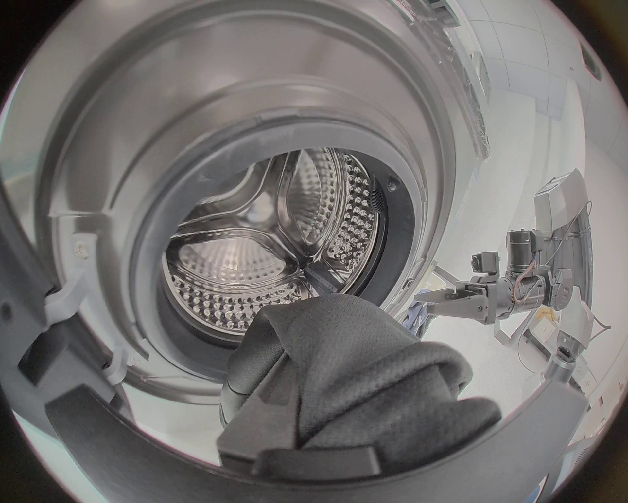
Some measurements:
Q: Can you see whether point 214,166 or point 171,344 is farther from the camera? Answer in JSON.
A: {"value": "point 171,344"}
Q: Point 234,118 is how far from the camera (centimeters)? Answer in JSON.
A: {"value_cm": 6.2}
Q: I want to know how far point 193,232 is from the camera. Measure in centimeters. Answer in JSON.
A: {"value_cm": 33.5}
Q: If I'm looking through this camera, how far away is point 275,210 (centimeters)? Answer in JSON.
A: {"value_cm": 39.2}
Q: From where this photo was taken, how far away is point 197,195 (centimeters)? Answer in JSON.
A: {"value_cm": 6.9}
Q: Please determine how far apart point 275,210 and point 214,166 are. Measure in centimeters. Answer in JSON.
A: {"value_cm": 33.3}
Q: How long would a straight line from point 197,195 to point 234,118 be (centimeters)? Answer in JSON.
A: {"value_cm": 4.1}
